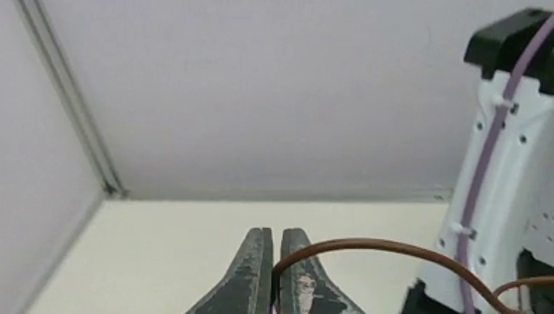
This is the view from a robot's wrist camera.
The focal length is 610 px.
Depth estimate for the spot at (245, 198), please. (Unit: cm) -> 110.2 centimeters
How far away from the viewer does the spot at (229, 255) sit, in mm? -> 934 millimeters
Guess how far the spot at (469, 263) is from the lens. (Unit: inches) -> 17.7 inches
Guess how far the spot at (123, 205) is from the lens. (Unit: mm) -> 1097 millimeters
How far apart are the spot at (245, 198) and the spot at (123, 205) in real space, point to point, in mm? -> 218 millimeters
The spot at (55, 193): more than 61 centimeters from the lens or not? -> yes
